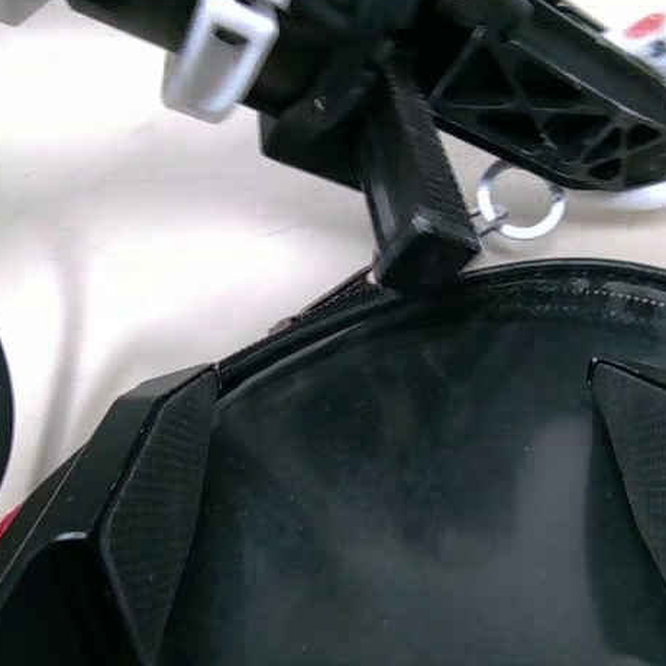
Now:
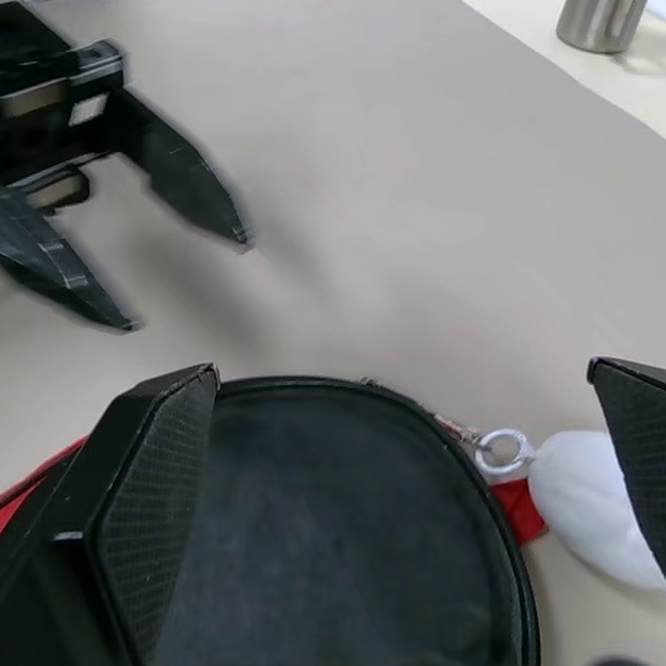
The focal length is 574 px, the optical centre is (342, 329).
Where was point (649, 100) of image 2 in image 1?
out of view
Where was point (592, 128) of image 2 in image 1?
out of view
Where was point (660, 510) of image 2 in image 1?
on the gripper
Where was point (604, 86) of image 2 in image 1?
out of view
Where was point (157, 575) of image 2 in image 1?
on the gripper
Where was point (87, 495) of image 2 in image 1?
on the gripper
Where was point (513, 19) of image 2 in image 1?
out of view
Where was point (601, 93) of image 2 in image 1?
out of view
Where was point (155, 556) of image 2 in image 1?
on the gripper
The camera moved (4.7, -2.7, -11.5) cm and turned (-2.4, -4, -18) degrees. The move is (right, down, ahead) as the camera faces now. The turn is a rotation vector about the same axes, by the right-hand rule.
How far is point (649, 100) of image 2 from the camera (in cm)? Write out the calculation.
Match in image 1: out of view, so can't triangulate
Depth ≈ 47.3 cm
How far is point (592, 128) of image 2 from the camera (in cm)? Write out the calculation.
Match in image 1: out of view, so can't triangulate
Depth ≈ 43.5 cm
